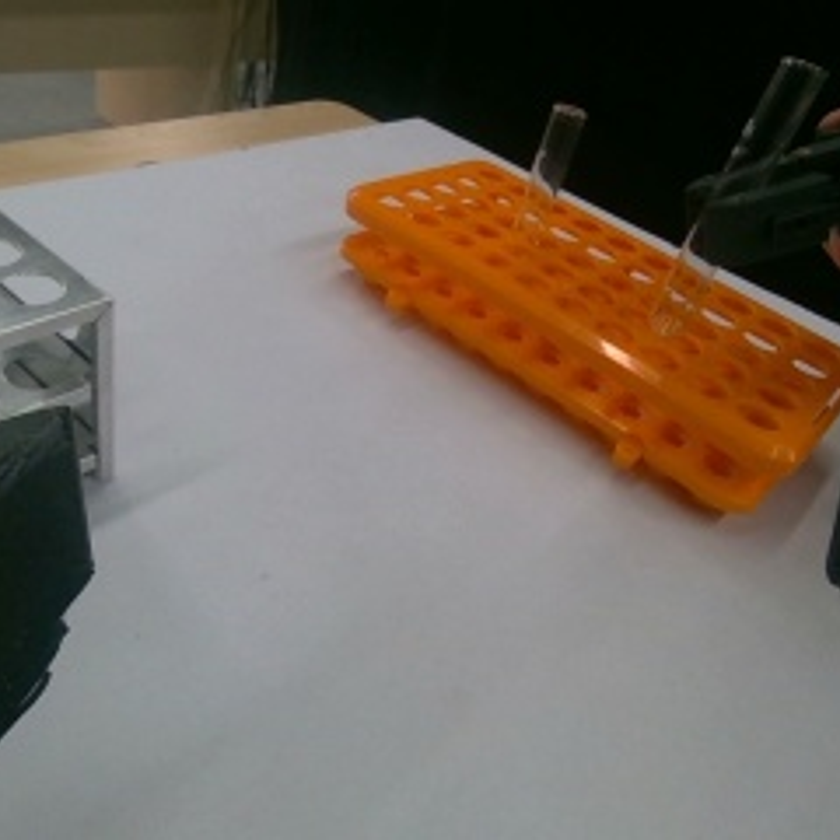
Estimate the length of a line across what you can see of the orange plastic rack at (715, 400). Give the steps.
Physical size ≈ 24.0 cm
Edges: (350, 192), (808, 450)
Apparent size = √((808 - 350)² + (450 - 192)²) = 526 px
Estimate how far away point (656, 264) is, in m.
0.403
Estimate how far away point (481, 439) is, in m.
0.332
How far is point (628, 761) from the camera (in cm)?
22.9
